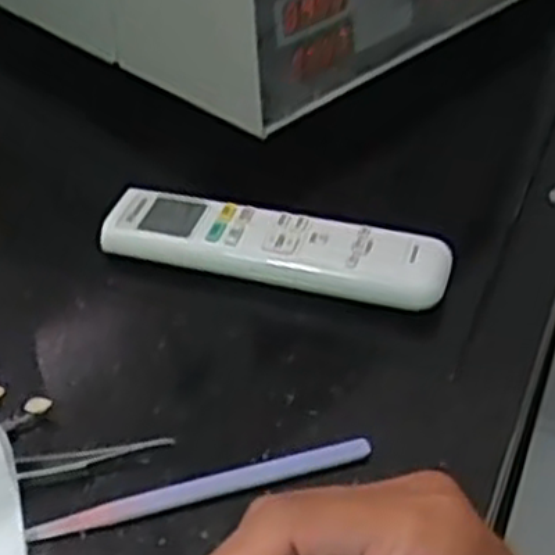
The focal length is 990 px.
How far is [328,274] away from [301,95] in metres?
0.14

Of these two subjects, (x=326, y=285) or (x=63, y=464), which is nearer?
(x=63, y=464)

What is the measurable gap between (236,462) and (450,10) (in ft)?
1.33

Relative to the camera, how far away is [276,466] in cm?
38.2

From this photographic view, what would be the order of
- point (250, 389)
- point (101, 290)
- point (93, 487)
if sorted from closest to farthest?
1. point (93, 487)
2. point (250, 389)
3. point (101, 290)

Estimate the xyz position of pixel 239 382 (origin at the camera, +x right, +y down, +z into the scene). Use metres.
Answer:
(-0.017, 0.045, 0.422)

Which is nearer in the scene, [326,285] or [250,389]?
[250,389]

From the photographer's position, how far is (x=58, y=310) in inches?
18.29

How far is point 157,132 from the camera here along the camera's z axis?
2.106ft

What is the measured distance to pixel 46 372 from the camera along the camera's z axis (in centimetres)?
43.0

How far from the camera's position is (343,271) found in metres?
0.49

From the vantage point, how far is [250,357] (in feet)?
1.44

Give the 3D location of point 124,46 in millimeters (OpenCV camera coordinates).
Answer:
(-95, -141, 618)

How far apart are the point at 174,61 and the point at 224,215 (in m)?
0.12

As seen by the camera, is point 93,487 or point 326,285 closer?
point 93,487

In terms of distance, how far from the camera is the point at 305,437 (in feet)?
1.32

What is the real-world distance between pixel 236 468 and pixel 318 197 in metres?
0.32

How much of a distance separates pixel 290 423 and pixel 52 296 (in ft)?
0.47

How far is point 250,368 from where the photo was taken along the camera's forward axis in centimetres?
43.0

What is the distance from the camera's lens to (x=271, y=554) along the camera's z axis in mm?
263

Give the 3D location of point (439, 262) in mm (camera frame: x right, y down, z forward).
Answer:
(80, -7, 497)

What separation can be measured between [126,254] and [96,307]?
0.190ft

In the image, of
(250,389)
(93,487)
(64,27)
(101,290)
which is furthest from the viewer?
(64,27)
